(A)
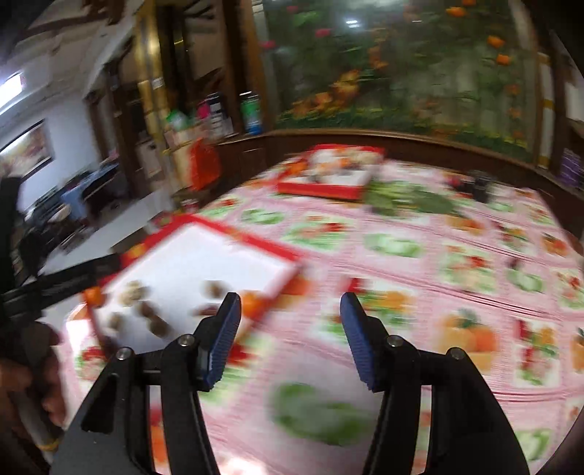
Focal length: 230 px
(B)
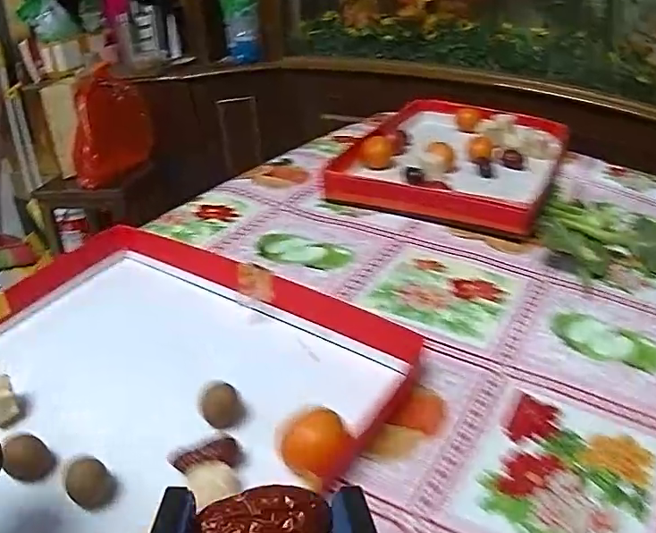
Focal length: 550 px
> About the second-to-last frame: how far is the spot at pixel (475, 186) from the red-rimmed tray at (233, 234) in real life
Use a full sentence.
Measured point to point, the red-rimmed tray at (233, 234) and the spot at pixel (475, 186) are 521 mm apart.
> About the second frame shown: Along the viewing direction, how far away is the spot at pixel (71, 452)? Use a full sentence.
Relative to the camera, the spot at pixel (71, 452) sits at a depth of 249 mm.
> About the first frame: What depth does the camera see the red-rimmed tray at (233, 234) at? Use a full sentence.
The red-rimmed tray at (233, 234) is at a depth of 335 mm.
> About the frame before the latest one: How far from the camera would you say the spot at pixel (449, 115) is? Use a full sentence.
In camera coordinates, the spot at pixel (449, 115) has a depth of 873 mm.
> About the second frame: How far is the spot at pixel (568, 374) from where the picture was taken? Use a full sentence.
The camera sees the spot at pixel (568, 374) at a depth of 308 mm.
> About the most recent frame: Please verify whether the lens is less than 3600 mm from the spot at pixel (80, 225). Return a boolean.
True
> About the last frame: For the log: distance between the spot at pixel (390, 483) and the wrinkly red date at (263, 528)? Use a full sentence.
The distance from the spot at pixel (390, 483) to the wrinkly red date at (263, 528) is 159 mm.
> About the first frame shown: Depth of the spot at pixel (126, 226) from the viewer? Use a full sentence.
The z-distance from the camera to the spot at pixel (126, 226) is 2343 mm.
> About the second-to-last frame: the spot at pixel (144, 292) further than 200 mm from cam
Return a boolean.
True
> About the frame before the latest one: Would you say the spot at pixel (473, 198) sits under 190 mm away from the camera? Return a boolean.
False
